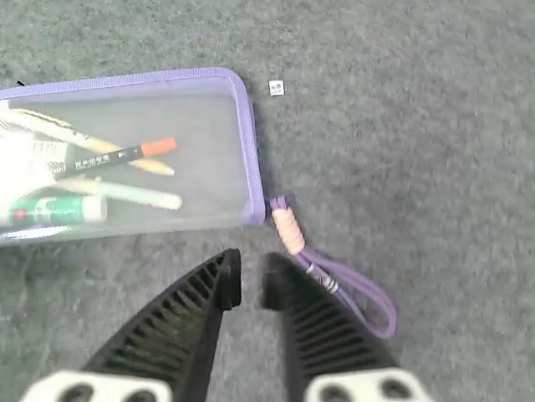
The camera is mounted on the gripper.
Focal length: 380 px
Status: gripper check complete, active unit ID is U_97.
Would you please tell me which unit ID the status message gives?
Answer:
U_97
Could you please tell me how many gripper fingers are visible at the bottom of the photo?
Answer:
Two gripper fingers
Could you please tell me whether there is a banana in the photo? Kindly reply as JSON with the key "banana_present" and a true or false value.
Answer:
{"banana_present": false}
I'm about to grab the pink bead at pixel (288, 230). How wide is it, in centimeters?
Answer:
1.6cm.
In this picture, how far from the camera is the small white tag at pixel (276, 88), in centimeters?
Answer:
33.0cm.
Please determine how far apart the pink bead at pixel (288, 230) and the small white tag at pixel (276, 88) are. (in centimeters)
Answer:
12.7cm.
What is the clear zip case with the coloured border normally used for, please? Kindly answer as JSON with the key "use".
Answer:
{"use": "storing and carrying pens and other stationery"}
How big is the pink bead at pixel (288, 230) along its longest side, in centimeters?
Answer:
3.8cm.
